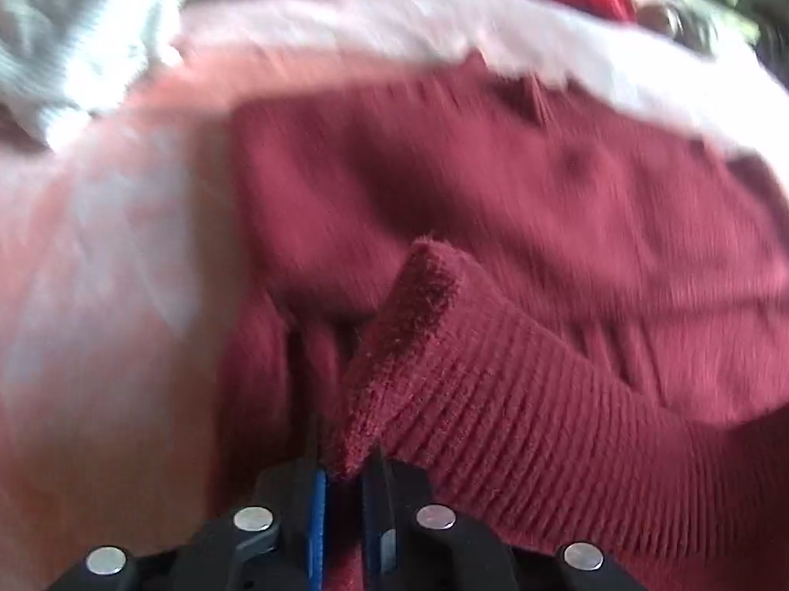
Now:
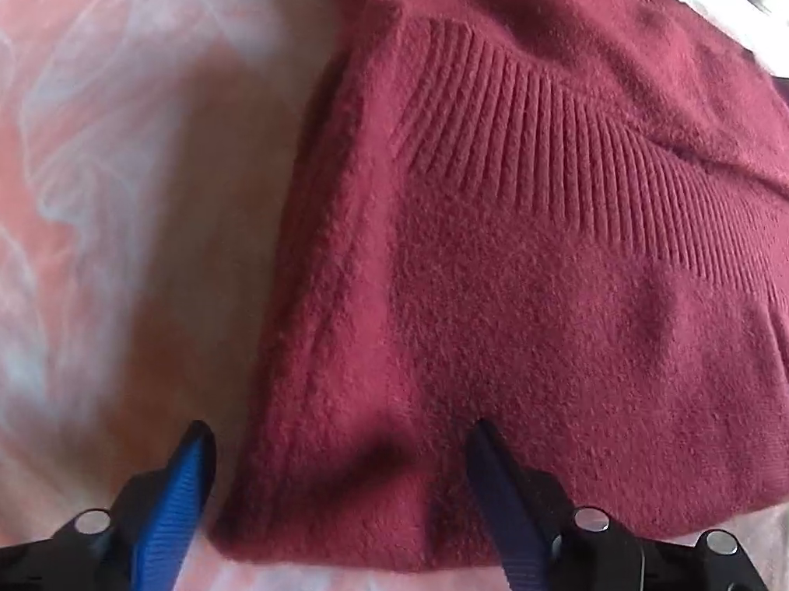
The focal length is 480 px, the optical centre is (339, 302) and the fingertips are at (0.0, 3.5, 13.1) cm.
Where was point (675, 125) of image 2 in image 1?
[592, 299]
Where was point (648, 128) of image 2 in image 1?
[563, 312]
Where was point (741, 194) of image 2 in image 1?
[686, 333]
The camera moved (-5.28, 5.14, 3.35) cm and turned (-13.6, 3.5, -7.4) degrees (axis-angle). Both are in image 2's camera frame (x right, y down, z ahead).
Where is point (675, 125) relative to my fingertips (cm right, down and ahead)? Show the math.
Same point in image 1: (592, 299)
Lens distortion: too large to triangulate
Depth ≈ 18.5 cm
Right of the camera ≈ 16.8 cm
Down from the camera ≈ -8.9 cm
Offset = (right, down, depth) - fingertips = (16.8, -8.9, 18.5) - (0.0, 3.5, 13.1) = (16.8, -12.4, 5.4) cm
Between the fingers? no
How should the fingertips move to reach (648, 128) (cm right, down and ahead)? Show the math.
Same point in image 1: (563, 312)
Lens distortion: too large to triangulate
Depth ≈ 18.6 cm
Right of the camera ≈ 15.0 cm
Down from the camera ≈ -8.4 cm
Offset = (right, down, depth) - fingertips = (15.0, -8.4, 18.6) - (0.0, 3.5, 13.1) = (15.0, -11.9, 5.5) cm
Between the fingers? no
